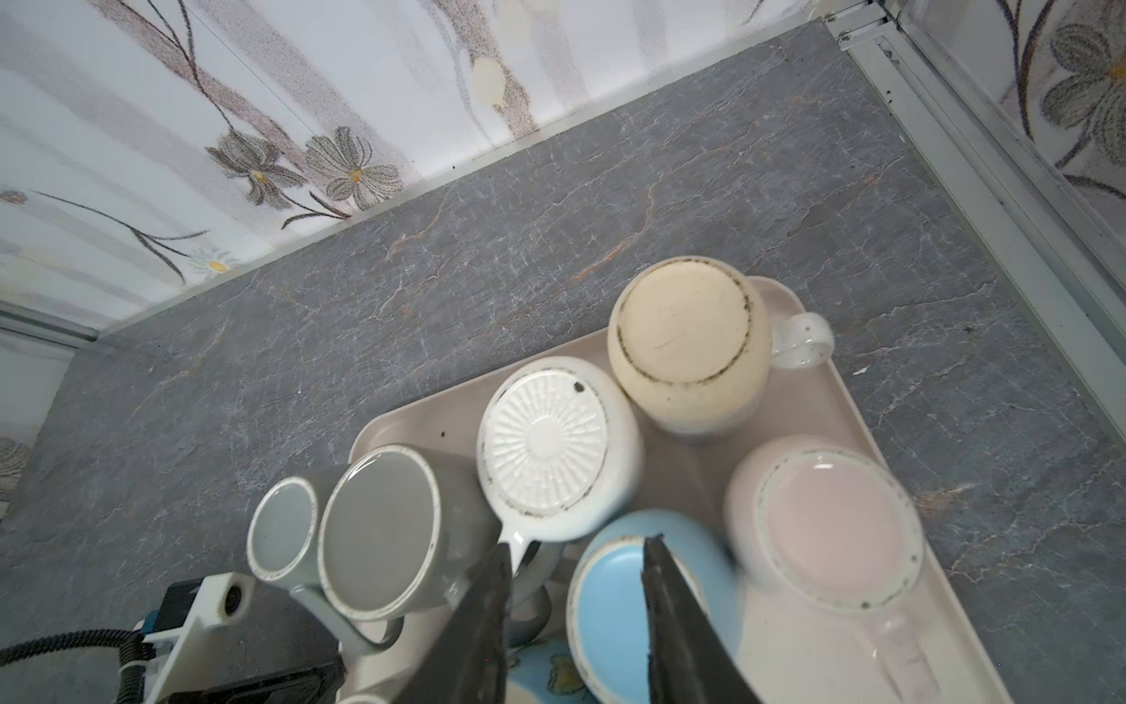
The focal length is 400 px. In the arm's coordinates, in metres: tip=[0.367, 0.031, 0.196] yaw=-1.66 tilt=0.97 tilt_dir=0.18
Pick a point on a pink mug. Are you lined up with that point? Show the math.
Pink mug: at (834, 523)
Going straight down, the gripper lands at: (639, 556)
Gap right in the picture ≈ 0.071 m
Gap up in the picture ≈ 0.009 m
Picture right, in the arm's axes = (cos(yaw), sin(yaw)) = (cos(-1.66), sin(-1.66)) = (-0.089, -0.996)
Picture up, in the arm's axes = (-sin(yaw), cos(yaw)) = (0.996, -0.089)
Move = gap right · picture right + gap up · picture up = 0.071 · (-0.089, -0.996) + 0.009 · (0.996, -0.089) = (0.003, -0.072) m
Target = tip + move = (0.367, 0.031) + (0.003, -0.072) = (0.370, -0.041) m
Length of the move = √(0.003² + (-0.072)²) = 0.072 m
Lined up (within 0.02 m)? 0.072 ≥ 0.02, so no
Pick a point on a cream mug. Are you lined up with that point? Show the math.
Cream mug: at (684, 341)
Going straight down, the gripper lands at: (639, 556)
Gap right in the picture ≈ 0.026 m
Gap up in the picture ≈ 0.088 m
Picture right, in the arm's axes = (cos(yaw), sin(yaw)) = (cos(-1.66), sin(-1.66)) = (-0.089, -0.996)
Picture up, in the arm's axes = (-sin(yaw), cos(yaw)) = (0.996, -0.089)
Move = gap right · picture right + gap up · picture up = 0.026 · (-0.089, -0.996) + 0.088 · (0.996, -0.089) = (0.085, -0.034) m
Target = tip + move = (0.367, 0.031) + (0.085, -0.034) = (0.452, -0.003) m
Length of the move = √(0.085² + (-0.034)²) = 0.092 m
Lined up (within 0.02 m)? 0.092 ≥ 0.02, so no
